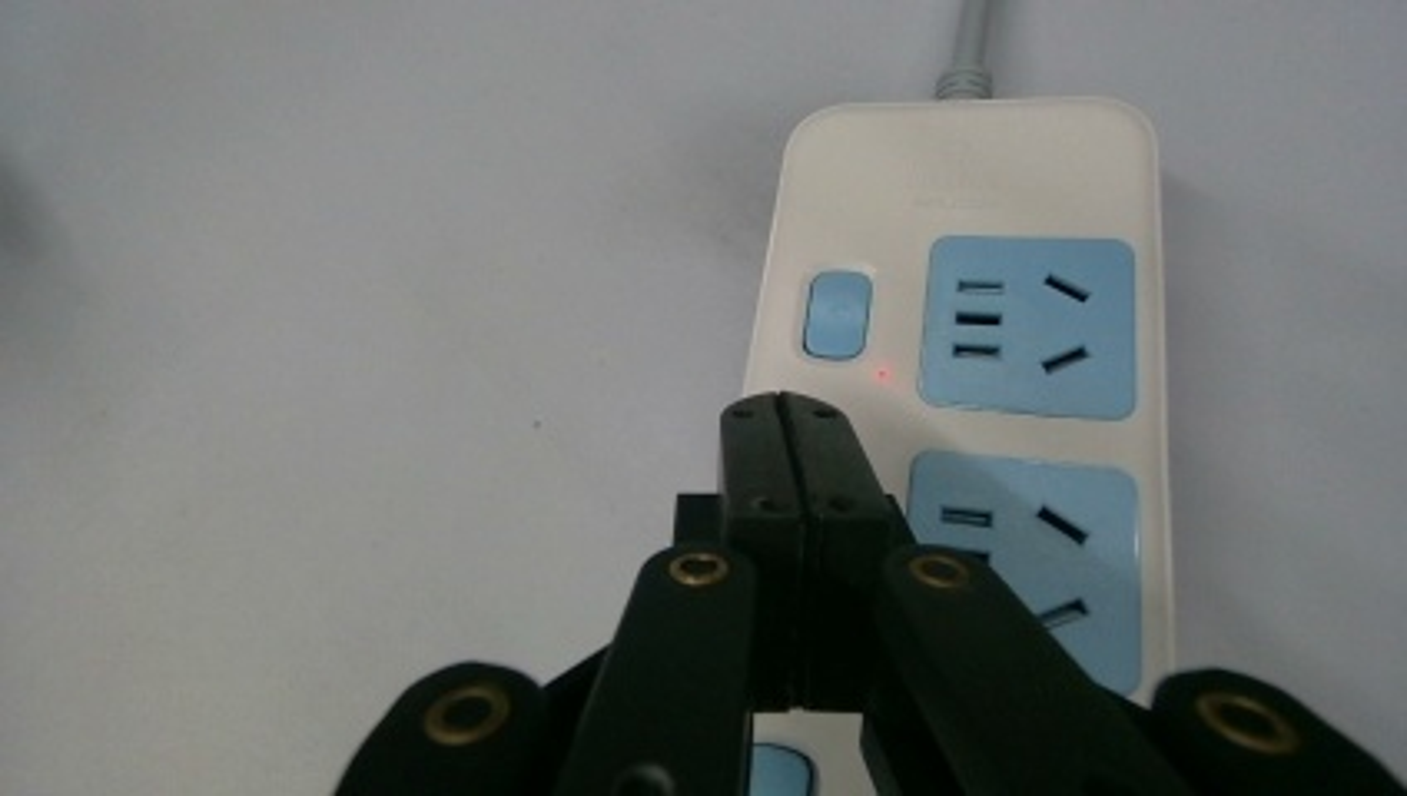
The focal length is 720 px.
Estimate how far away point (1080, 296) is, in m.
0.12
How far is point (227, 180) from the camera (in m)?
0.24
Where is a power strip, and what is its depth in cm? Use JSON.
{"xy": [960, 306], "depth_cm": 12.9}
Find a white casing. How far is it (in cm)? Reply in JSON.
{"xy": [907, 174], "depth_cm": 14.2}
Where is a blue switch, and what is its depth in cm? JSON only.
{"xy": [837, 306], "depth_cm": 13.5}
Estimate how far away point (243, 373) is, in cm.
20.6
